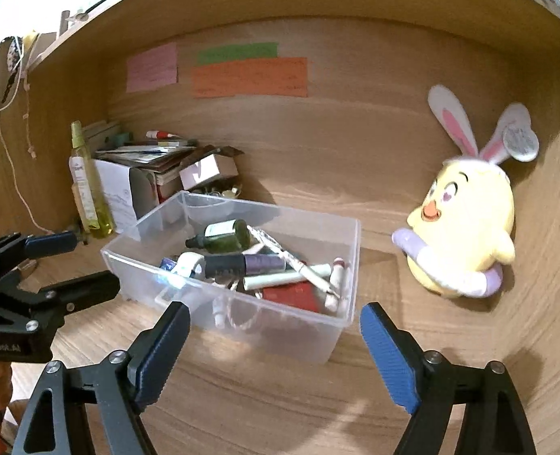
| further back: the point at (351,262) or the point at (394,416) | the point at (351,262) |
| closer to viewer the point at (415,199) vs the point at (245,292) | the point at (245,292) |
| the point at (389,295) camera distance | 28.4 cm |
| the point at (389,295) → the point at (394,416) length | 15.6 cm |
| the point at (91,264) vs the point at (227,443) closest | the point at (227,443) |
